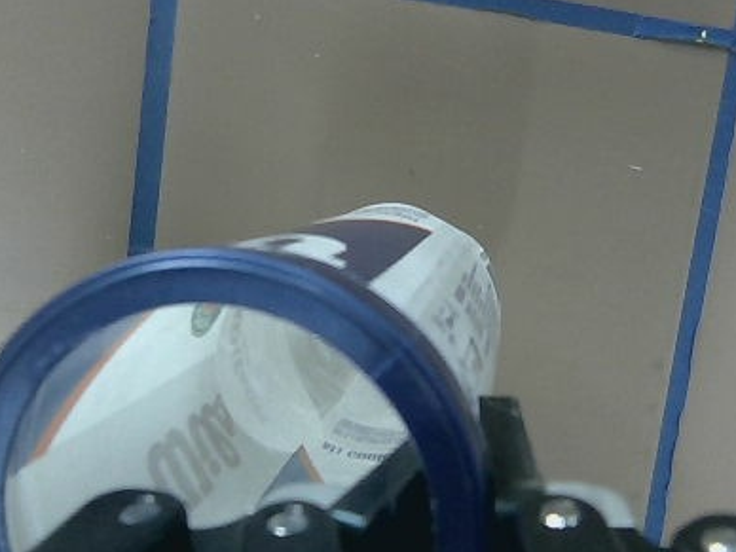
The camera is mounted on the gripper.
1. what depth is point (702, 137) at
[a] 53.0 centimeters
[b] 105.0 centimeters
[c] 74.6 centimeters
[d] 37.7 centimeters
d
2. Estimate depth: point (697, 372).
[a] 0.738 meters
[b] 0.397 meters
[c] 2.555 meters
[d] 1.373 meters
b
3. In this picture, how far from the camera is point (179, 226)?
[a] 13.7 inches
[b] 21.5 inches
a
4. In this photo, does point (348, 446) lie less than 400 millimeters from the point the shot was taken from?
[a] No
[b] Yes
b
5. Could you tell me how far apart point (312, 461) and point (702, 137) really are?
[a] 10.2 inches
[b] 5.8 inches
a
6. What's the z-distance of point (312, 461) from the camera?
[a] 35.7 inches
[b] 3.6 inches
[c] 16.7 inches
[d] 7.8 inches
d
